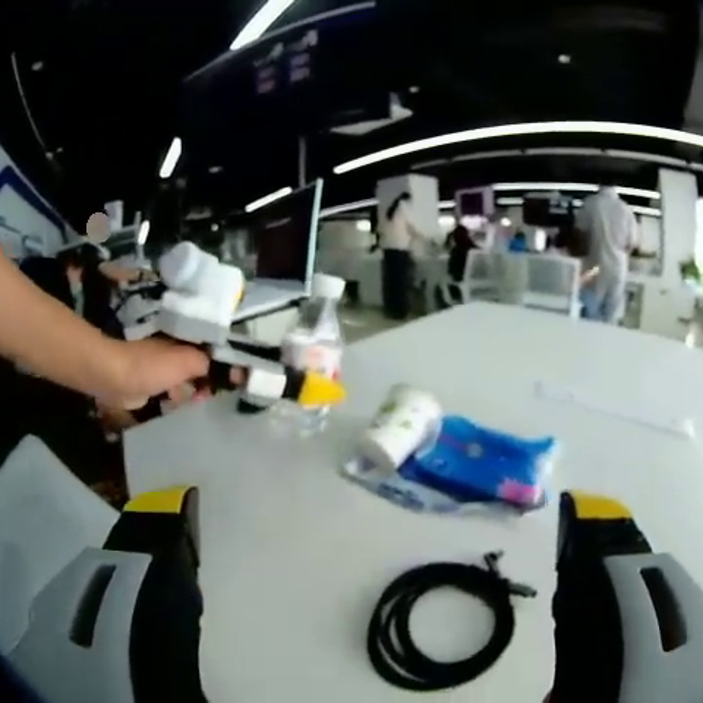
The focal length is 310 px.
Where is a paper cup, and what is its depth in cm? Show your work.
Position in the image: (406, 428)
Edge pixels: (380, 468), (426, 393)
Size in pixels = √((426 - 380)² + (468 - 393)²) = 88 px
Actual size ≈ 9.6 cm
Distance from the camera = focal length × actual size / size in pixels = 310 × 9.6 / 88 = 33.8 cm
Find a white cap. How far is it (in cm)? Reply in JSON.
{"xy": [327, 286], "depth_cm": 28.9}
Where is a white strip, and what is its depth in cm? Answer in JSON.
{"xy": [532, 128], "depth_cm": 272.3}
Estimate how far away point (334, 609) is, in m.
0.178
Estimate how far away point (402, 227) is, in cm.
333.4
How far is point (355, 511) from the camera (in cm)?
28.1
